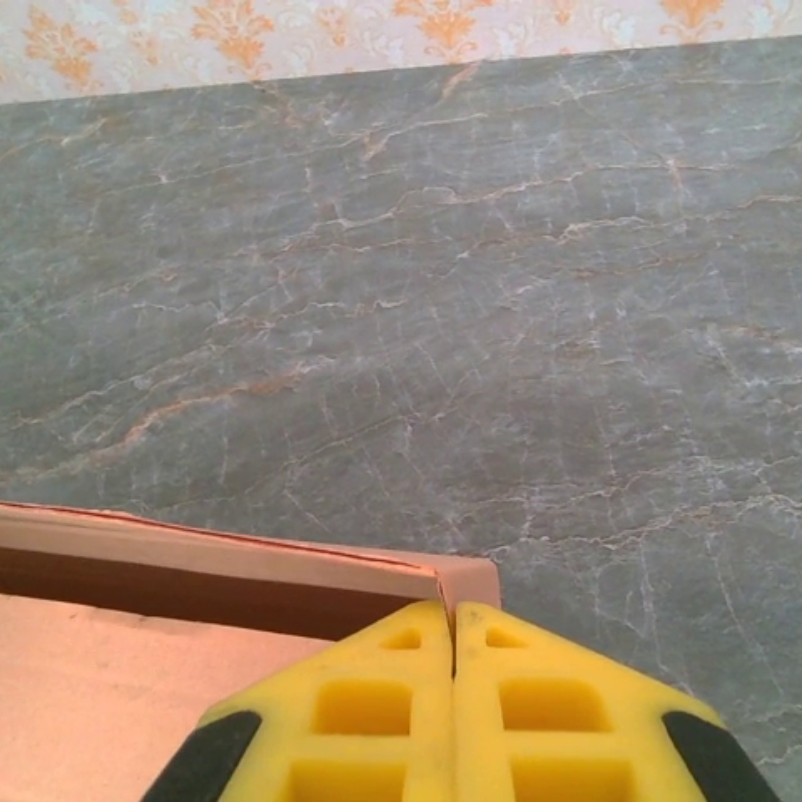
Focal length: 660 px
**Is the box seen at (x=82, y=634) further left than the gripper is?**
Yep

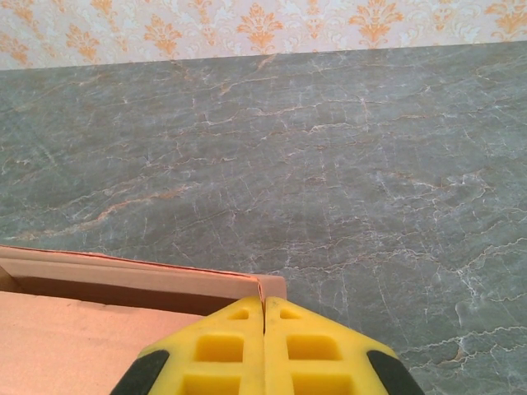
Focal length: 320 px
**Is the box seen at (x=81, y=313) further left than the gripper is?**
Yep

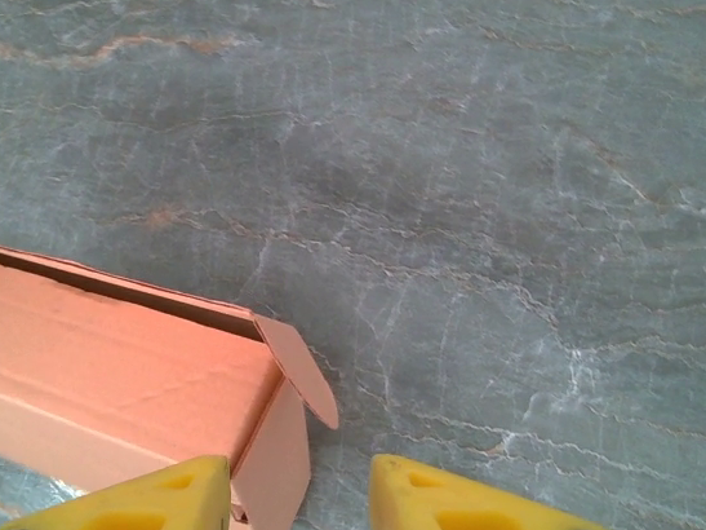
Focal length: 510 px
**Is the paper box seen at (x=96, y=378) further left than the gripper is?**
Yep

